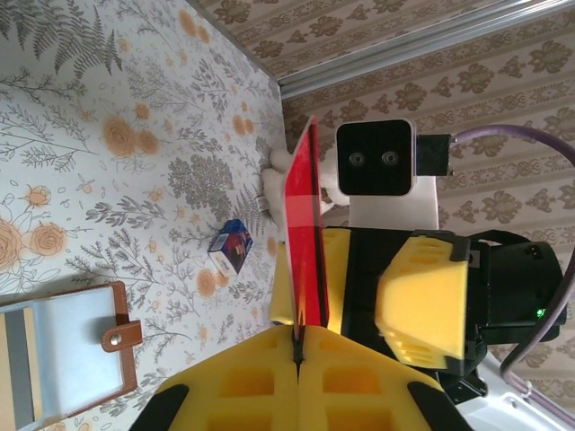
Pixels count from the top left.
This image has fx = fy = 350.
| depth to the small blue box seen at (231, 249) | 51 cm. |
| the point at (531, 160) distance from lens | 67 cm. |
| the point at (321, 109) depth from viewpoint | 89 cm. |
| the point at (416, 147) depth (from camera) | 18 cm. |
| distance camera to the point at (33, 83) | 32 cm. |
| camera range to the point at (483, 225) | 70 cm. |
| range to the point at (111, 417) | 33 cm. |
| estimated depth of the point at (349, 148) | 20 cm. |
